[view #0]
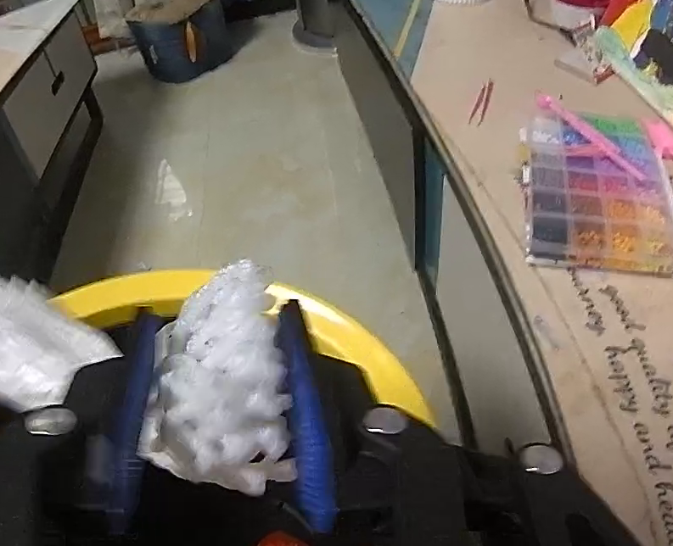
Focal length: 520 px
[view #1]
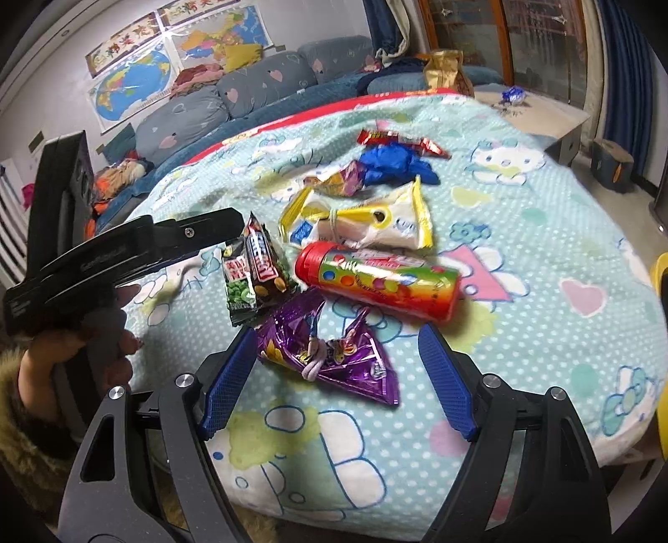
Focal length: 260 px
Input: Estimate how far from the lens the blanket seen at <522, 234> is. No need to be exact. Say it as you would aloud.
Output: One hundred forty-seven millimetres.
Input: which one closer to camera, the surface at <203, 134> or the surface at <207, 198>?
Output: The surface at <207, 198>.
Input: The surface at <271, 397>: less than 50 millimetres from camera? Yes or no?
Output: No.
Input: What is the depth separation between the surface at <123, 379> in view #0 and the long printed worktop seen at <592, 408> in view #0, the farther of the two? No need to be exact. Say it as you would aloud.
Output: Two hundred fourteen millimetres.
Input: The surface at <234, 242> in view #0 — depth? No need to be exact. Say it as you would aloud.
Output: One thousand sixty millimetres.
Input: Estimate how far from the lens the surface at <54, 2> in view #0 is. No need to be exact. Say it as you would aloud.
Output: One thousand one hundred fifty-two millimetres.
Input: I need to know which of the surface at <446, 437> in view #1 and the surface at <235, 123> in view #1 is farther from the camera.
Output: The surface at <235, 123> in view #1.
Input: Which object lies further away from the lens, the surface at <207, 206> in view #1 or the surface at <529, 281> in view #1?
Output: The surface at <207, 206> in view #1.
